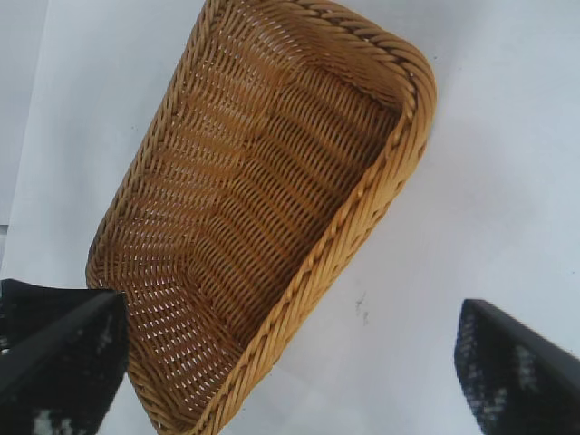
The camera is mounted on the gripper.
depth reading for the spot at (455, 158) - 11 in
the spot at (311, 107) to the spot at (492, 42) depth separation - 3 in
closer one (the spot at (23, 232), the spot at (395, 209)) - the spot at (395, 209)
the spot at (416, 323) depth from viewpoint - 11 in
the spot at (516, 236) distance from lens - 10 in
